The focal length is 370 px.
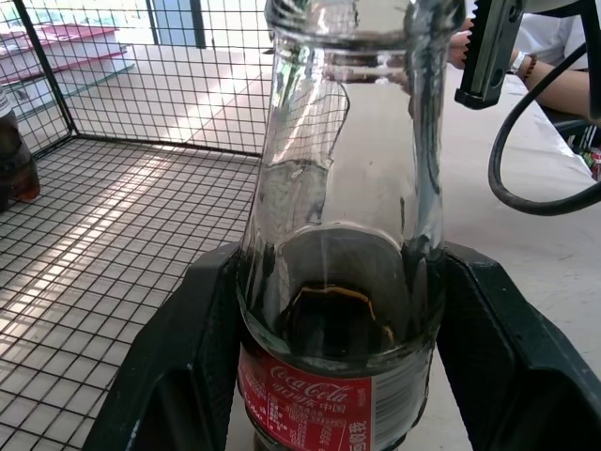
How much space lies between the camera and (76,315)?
201mm

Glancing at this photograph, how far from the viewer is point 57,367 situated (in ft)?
0.580

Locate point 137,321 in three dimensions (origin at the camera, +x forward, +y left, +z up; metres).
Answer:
(0.198, 0.086, -0.051)

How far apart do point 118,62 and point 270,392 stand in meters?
0.599

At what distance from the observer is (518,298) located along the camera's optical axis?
0.220 feet

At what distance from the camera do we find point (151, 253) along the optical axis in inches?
9.41

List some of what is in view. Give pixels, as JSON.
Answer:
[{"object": "glass bottle", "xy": [337, 309]}]

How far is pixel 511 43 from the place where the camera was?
10.7 centimetres

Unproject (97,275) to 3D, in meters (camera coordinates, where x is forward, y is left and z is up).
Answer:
(0.223, 0.122, -0.030)

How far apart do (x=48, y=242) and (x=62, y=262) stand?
27 millimetres

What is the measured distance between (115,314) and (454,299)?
0.607ft

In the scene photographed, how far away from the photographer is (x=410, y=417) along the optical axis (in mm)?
81

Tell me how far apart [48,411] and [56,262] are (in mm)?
102

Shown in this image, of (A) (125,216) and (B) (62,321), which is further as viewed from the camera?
(A) (125,216)

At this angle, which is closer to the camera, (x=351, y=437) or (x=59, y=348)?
(x=351, y=437)

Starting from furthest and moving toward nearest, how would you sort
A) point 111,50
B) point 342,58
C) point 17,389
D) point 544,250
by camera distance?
point 111,50 > point 544,250 > point 17,389 > point 342,58

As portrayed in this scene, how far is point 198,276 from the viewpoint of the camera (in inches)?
2.91

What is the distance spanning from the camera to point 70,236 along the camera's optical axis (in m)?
0.252
